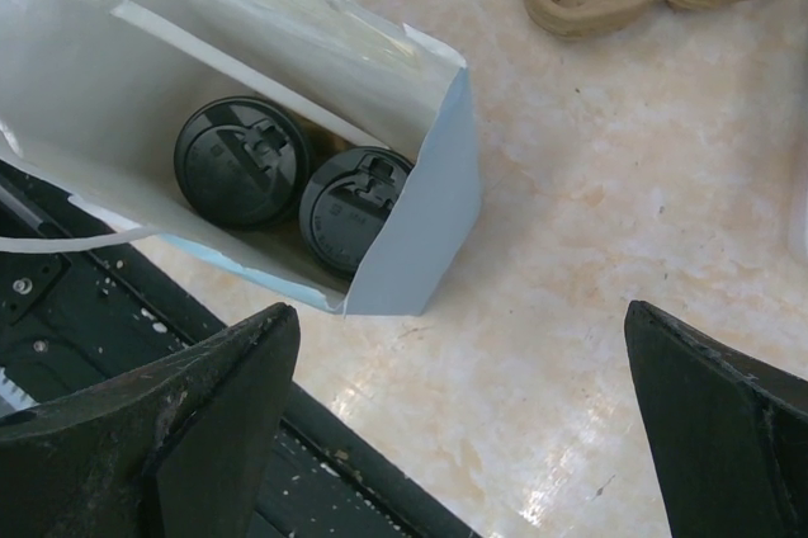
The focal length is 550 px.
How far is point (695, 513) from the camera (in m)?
0.104
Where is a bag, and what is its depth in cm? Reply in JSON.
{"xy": [110, 27], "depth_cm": 29.8}
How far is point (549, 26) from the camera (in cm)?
43.7
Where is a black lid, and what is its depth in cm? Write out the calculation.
Location: (241, 156)
Edge pixels: (175, 163), (311, 163)
Apparent size = 311 - 175 = 136 px
Real size ≈ 8.7 cm
Distance from the camera = focal length * real size / apparent size = 550 * 8.7 / 136 = 35.2 cm
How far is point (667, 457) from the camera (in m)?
0.118
